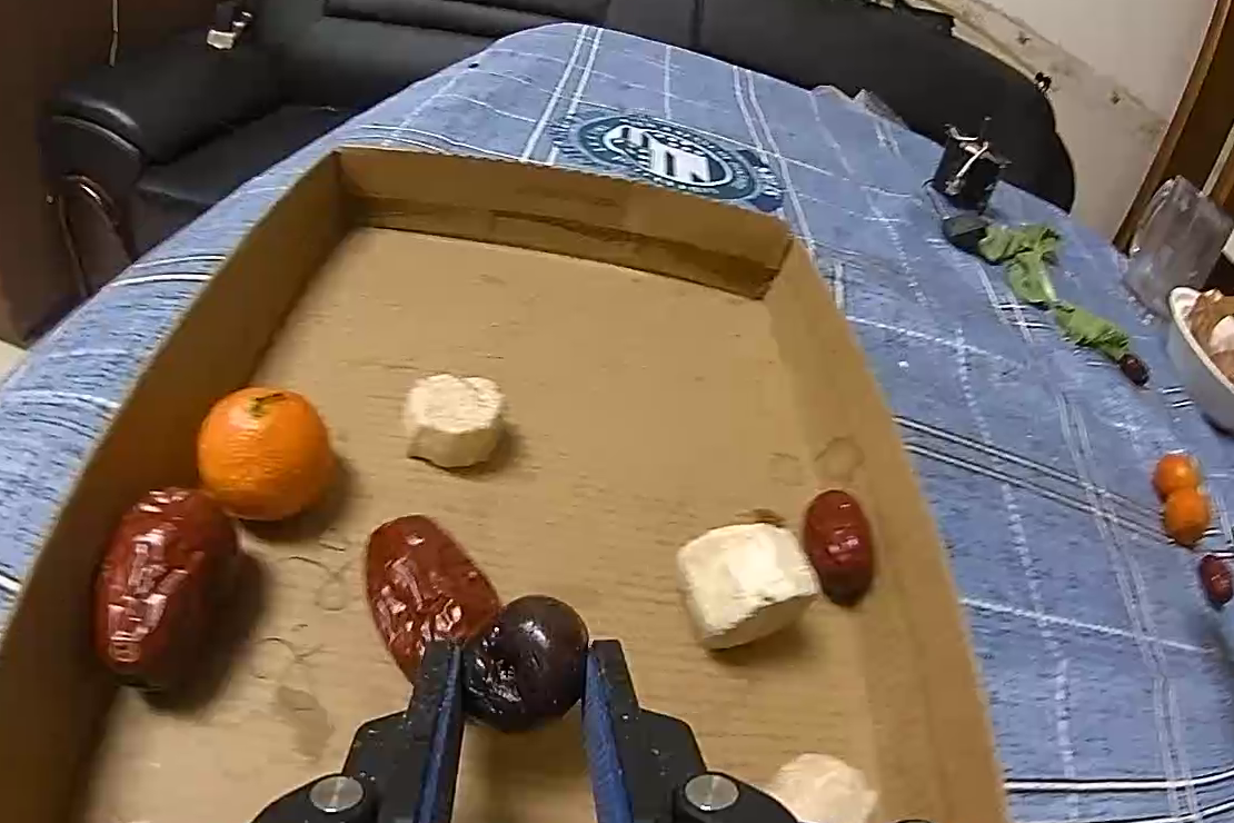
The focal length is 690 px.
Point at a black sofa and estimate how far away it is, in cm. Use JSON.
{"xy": [415, 25], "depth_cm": 119.0}
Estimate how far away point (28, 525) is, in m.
0.154
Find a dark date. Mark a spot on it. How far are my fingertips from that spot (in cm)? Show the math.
Where the fingertips would meet: at (522, 660), depth ≈ 13.1 cm
Dark date: at (527, 660), depth ≈ 11.5 cm
Ahead = object depth − fingertip depth = 11.5 − 13.1 = -1.6 cm
Right of the fingertips ≈ 0.1 cm
Down from the fingertips ≈ -0.4 cm
Straight-line distance = √(ahead² + right² + down²) = √((-1.6)² + 0.1² + (-0.4)²) = 1.7 cm
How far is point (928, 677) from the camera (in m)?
0.144
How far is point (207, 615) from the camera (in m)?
0.136
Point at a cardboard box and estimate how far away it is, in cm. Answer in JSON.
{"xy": [261, 289], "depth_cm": 21.1}
